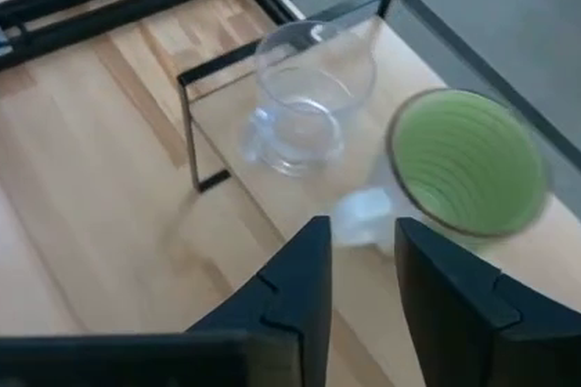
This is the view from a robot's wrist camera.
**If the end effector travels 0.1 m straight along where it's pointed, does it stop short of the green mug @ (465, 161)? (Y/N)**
Y

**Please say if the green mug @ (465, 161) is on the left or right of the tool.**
Right!

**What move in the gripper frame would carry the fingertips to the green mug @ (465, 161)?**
Right by 0.066 m; down by 0.035 m; forward by 0.145 m

